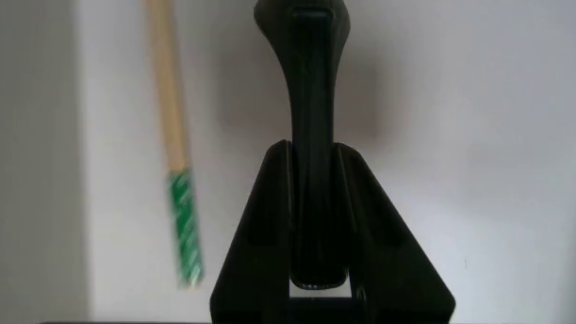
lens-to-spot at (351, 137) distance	0.19 m
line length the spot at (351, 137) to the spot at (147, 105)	0.13 m
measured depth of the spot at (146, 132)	0.20 m
